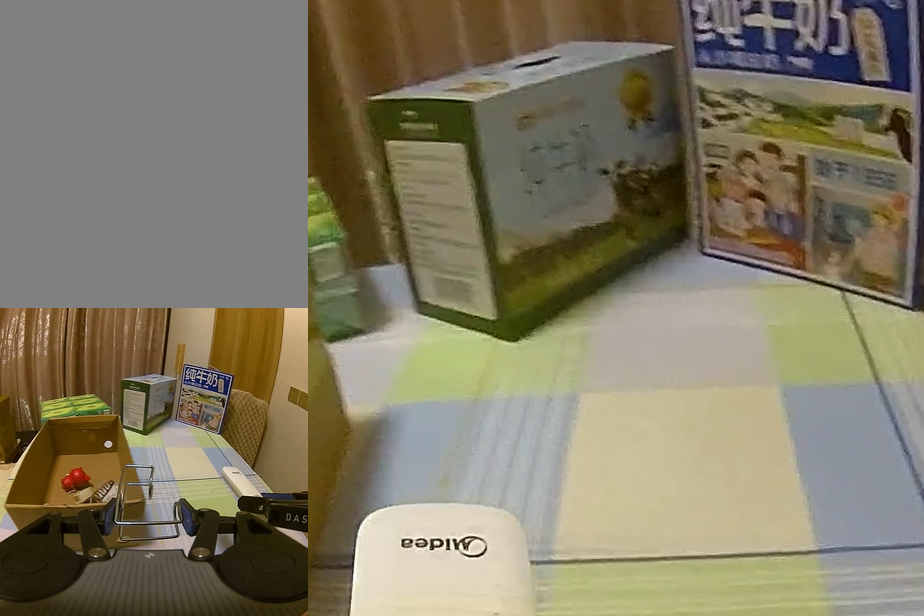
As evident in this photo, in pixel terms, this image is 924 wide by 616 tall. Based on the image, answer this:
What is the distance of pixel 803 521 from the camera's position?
45.0 centimetres

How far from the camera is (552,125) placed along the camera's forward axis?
2.148 ft

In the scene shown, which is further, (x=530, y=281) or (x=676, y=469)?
(x=530, y=281)

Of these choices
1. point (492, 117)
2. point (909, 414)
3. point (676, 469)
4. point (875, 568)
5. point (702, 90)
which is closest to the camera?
point (875, 568)

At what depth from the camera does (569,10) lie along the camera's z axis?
148.0 cm

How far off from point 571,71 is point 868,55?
240 millimetres

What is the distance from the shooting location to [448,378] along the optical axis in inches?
24.33

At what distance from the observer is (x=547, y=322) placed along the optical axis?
0.692 meters

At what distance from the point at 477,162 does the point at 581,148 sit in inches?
4.51

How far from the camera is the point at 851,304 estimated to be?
2.281ft

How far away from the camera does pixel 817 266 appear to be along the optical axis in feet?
2.385

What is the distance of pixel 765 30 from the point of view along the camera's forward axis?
0.666 m

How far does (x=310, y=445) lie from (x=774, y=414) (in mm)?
302

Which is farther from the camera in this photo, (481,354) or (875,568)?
(481,354)

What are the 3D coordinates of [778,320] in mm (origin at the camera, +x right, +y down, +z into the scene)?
(134, 6, 674)

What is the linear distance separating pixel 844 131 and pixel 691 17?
0.545 feet

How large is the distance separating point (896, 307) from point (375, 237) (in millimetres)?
1221

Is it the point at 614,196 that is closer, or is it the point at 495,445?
the point at 495,445

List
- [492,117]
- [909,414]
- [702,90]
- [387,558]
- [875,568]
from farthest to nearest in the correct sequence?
[702,90] > [492,117] > [909,414] > [875,568] > [387,558]

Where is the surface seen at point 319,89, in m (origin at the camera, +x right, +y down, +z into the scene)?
(-0.560, -0.459, 1.531)

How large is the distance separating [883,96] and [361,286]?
522mm

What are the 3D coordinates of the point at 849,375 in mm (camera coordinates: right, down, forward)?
(174, 43, 592)

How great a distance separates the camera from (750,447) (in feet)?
1.695
